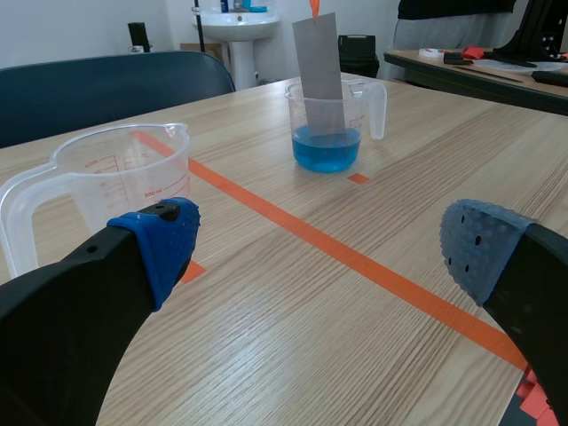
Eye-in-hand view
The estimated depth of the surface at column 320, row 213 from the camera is 334mm.
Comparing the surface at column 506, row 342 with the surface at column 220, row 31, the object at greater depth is the surface at column 220, row 31.
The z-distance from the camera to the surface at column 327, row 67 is 358mm.
